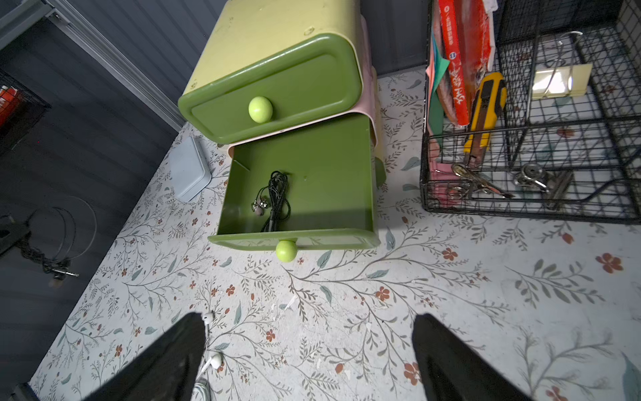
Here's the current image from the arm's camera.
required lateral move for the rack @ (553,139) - right
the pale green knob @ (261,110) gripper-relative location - left by 50 mm, up by 60 mm, forward by 165 mm
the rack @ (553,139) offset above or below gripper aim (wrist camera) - up by 22 mm
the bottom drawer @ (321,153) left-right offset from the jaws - right by 12 mm
